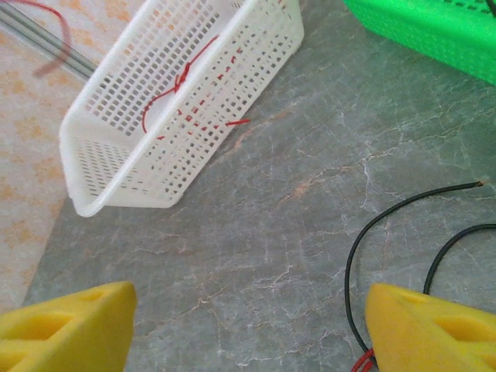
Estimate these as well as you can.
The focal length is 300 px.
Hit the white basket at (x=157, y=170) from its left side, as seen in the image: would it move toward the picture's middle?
Yes.
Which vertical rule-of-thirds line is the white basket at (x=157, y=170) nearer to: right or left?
Left.
